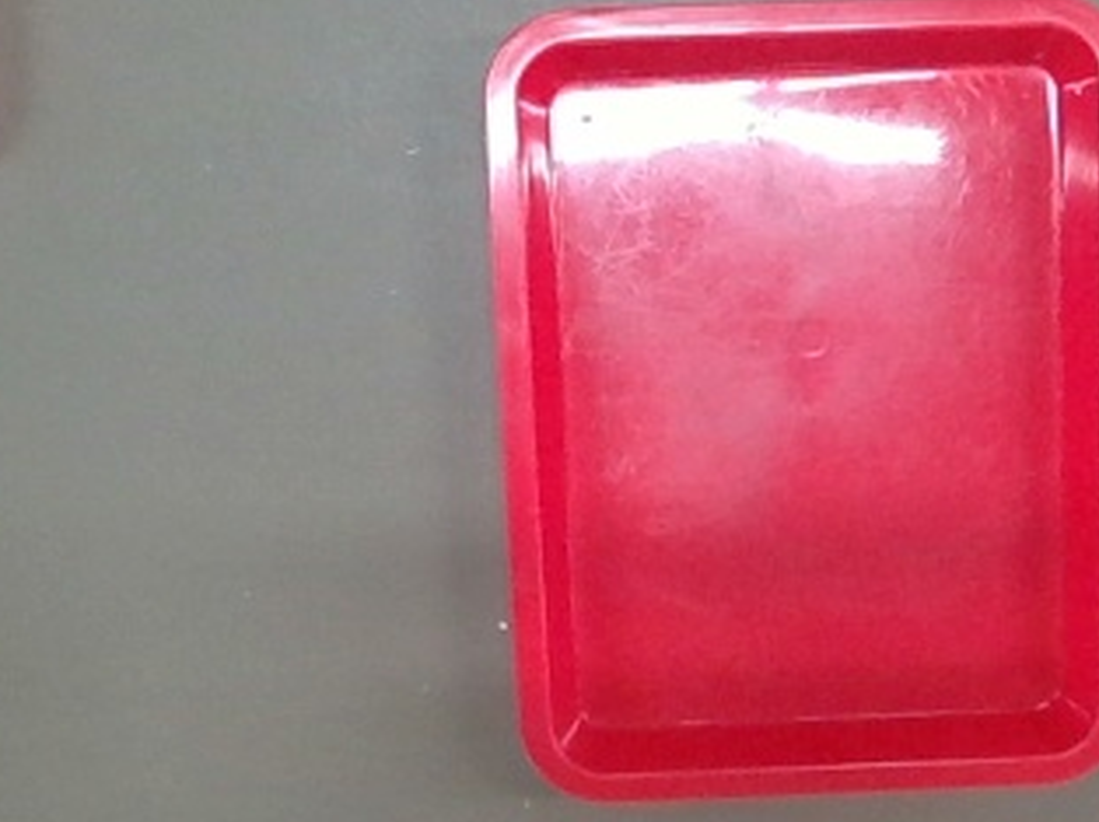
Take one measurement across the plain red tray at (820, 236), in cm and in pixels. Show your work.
True span ≈ 32.9 cm
Edge pixels: (806, 6), (837, 789)
Span in pixels = √((837 − 806)² + (789 − 6)²) = 784 px
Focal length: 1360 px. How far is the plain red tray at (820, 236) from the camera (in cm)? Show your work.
Distance = focal length × true span ÷ span in pixels = 1360 × 32.9 ÷ 784 = 57.1 cm
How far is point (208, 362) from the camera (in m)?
0.592
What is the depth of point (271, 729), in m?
0.613
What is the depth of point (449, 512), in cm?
60.0
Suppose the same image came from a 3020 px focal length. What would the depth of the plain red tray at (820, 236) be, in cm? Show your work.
Distance = focal length × true span ÷ span in pixels = 3020 × 32.9 ÷ 784 = 126.7 cm
